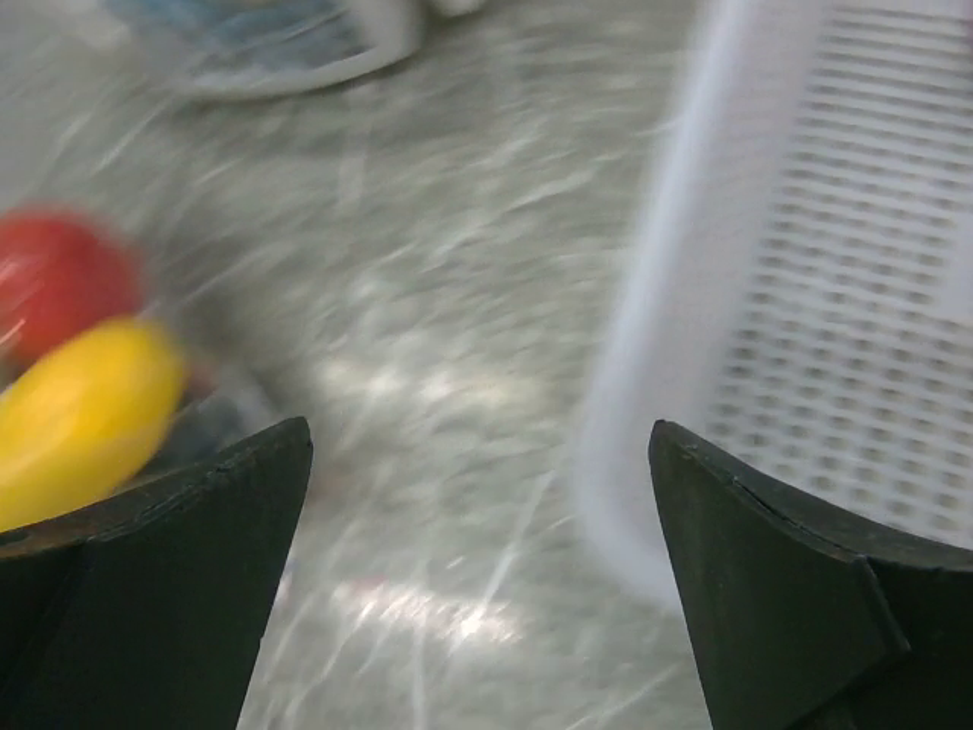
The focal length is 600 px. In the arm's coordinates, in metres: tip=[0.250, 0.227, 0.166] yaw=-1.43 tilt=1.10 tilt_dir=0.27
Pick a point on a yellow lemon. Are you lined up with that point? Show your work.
Yellow lemon: pixel (85, 417)
Where the gripper would land if lowered vertically: (568, 462)
Offset right in the picture ≈ -0.197 m
Offset up in the picture ≈ 0.016 m
Picture right, in the arm's axes = (cos(yaw), sin(yaw)) = (cos(-1.43), sin(-1.43)) = (0.140, -0.990)
Picture up, in the arm's axes = (-sin(yaw), cos(yaw)) = (0.990, 0.140)
Move = offset right · picture right + offset up · picture up = -0.197 · (0.140, -0.990) + 0.016 · (0.990, 0.140) = (-0.012, 0.197) m
Target = tip + move = (0.250, 0.227) + (-0.012, 0.197) = (0.238, 0.424) m
Length of the move = √((-0.012)² + 0.197²) = 0.197 m
Lined up (within 0.02 m)? 0.197 ≥ 0.02, so no
